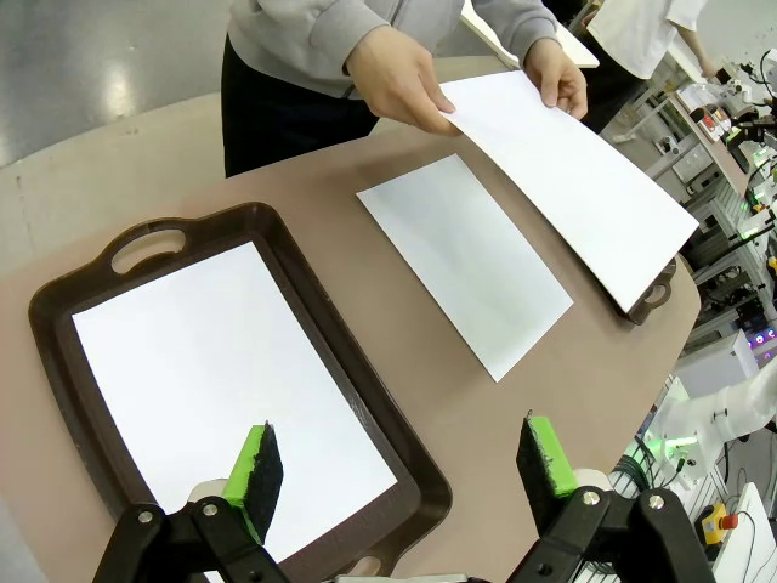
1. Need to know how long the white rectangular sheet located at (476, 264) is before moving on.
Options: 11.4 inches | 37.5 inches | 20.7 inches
11.4 inches
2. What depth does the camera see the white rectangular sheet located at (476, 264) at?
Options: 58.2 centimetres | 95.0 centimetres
58.2 centimetres
